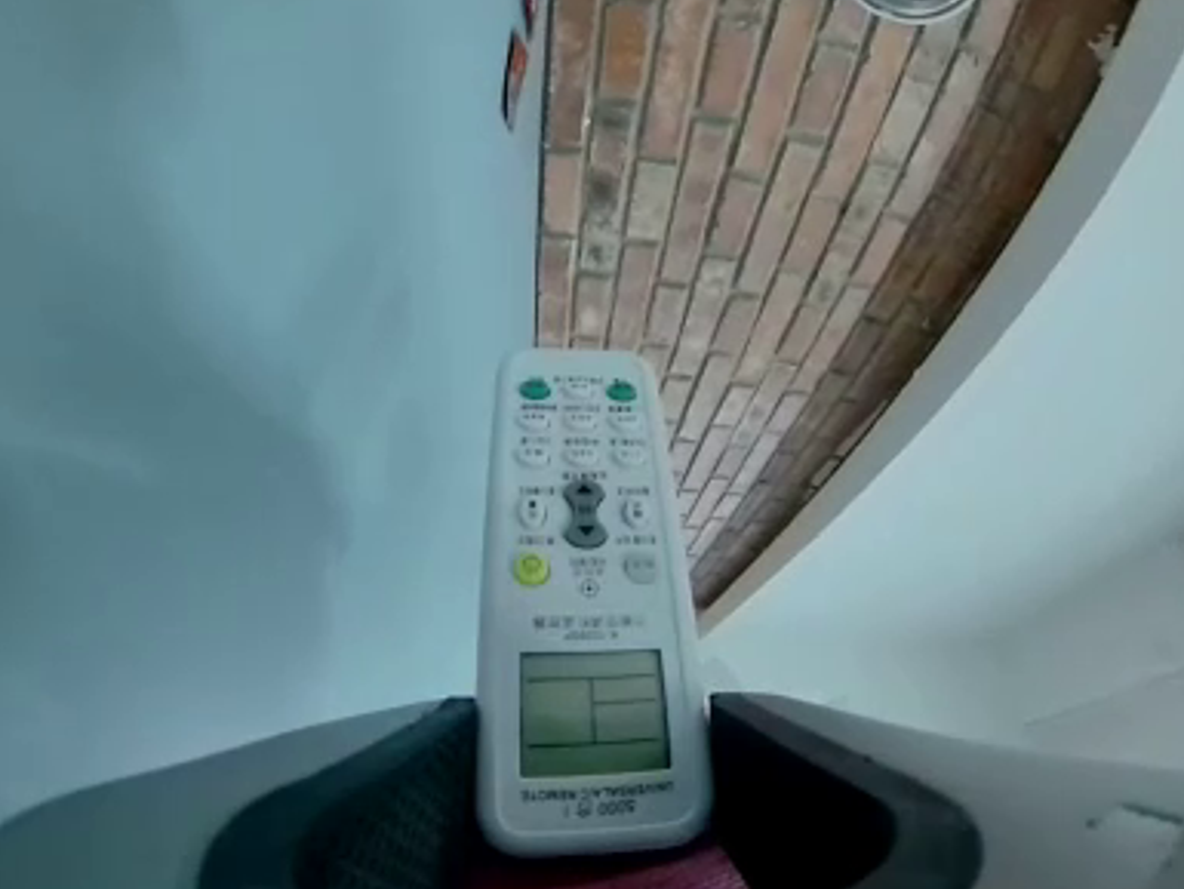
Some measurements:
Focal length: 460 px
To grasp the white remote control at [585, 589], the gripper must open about four centimetres.
